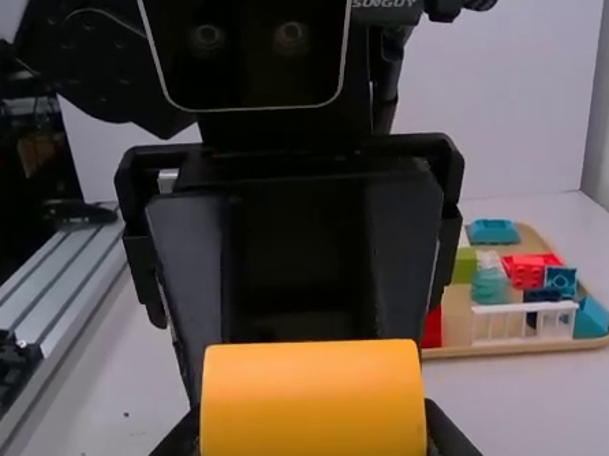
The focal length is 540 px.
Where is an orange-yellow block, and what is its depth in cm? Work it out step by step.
Pixel: (313, 425)
Edge pixels: (200, 447), (428, 447)
Apparent span = 428 - 200 = 228 px
Actual span ≈ 3.3 cm
Depth = focal length · actual span / apparent span = 540 · 3.3 / 228 = 7.8 cm
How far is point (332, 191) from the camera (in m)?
0.141
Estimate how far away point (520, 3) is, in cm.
71.7
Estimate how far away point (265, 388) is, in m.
0.078
